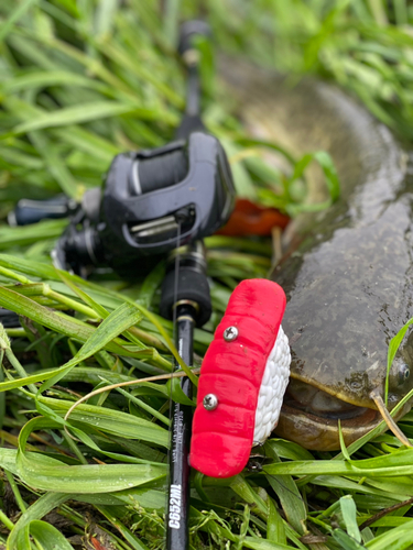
**How broad is the fishing lure at 240,381? Answer in m. Just the number.**
0.031

**How long does the fishing lure at 240,381 measure from end to end? Answer in m. Just the number.**
0.071

**checking depth order, the baitcasting reel or the fishing lure at 240,381 nearer the camera?**
fishing lure

